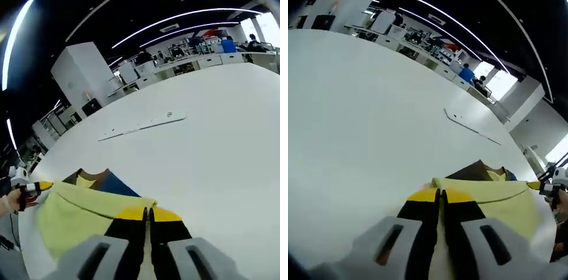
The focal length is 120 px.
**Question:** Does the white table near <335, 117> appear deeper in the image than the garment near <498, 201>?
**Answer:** No.

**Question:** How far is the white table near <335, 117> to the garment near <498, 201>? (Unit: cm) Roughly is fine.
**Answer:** 28 cm.

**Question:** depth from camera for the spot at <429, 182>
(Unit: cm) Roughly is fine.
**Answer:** 14 cm.

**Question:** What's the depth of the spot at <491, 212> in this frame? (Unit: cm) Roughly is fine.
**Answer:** 14 cm.

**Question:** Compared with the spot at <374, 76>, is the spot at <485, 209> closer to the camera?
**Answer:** Yes.

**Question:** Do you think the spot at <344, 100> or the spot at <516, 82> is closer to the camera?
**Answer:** The spot at <344, 100>.

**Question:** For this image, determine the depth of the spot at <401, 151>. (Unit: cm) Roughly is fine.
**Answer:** 15 cm.

